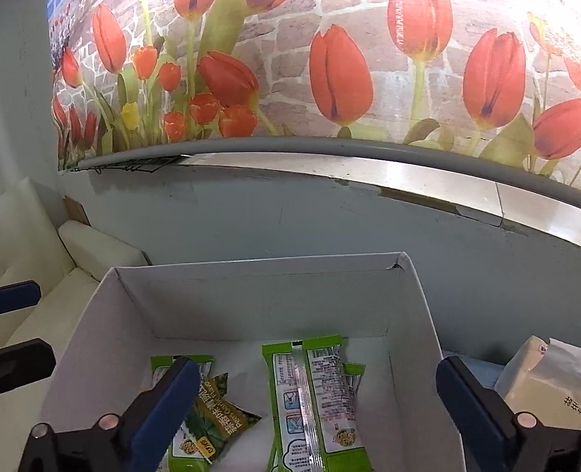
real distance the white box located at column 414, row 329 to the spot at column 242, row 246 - 0.35m
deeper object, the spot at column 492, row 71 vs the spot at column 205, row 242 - The spot at column 205, row 242
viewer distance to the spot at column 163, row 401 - 0.08m
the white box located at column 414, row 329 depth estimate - 0.19m
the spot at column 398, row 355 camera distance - 0.23m
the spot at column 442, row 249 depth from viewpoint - 0.30m
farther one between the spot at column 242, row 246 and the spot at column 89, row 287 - The spot at column 89, row 287
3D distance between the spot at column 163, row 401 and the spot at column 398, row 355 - 0.22m
